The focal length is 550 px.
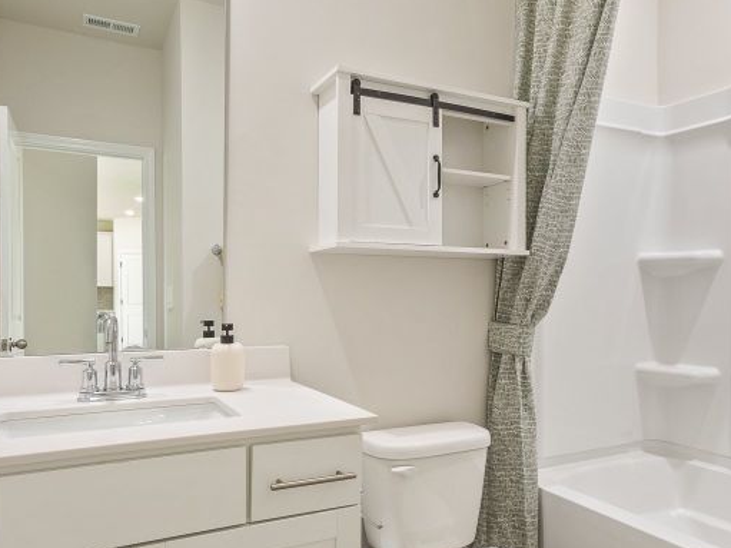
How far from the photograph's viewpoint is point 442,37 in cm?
206

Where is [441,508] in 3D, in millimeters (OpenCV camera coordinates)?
(226, 716, 1671)

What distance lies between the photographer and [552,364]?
2.25 metres

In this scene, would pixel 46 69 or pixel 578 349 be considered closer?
pixel 46 69

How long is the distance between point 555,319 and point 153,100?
5.49 ft

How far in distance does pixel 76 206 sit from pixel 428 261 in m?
1.14

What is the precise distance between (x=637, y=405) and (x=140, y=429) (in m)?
2.20

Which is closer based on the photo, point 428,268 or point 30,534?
point 30,534

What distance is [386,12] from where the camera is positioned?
6.36 feet

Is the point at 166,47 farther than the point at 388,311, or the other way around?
the point at 388,311

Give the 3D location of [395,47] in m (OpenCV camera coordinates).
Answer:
(0.09, -0.76, 1.95)

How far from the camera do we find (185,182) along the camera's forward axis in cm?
157

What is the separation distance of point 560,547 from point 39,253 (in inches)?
74.3

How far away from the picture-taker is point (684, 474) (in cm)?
236

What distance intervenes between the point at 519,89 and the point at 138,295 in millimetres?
1518

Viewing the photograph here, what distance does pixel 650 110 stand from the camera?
2557mm

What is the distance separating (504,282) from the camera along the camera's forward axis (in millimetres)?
2061

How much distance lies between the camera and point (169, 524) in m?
0.97

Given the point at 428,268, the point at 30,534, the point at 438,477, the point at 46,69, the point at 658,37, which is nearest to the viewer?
the point at 30,534

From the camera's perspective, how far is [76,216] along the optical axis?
1.43 metres

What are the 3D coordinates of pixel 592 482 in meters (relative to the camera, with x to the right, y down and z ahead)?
(0.89, 0.83, 2.22)

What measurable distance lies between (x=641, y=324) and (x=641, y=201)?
1.75 feet

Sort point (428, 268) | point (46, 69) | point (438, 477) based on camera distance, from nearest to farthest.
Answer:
point (46, 69), point (438, 477), point (428, 268)
